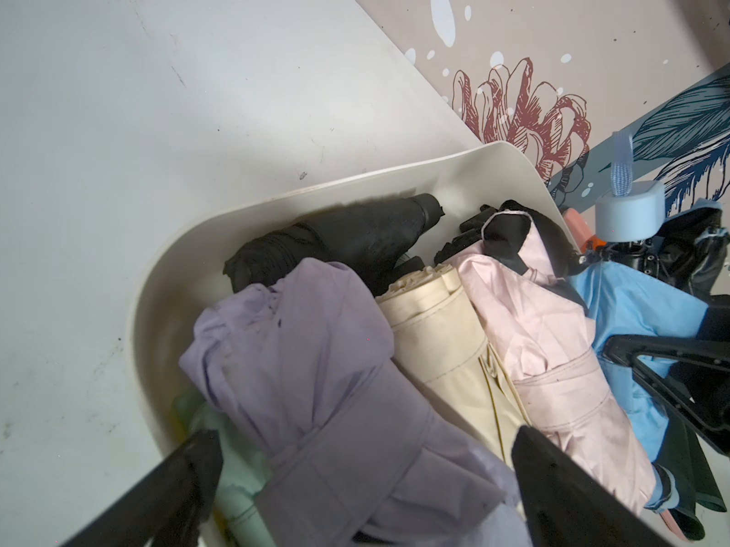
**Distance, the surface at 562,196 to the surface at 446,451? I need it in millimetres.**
543 mm

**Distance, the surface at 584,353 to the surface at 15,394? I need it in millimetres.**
282 mm

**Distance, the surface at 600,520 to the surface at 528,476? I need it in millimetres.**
27 mm

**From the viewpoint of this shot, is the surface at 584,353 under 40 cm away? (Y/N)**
Y

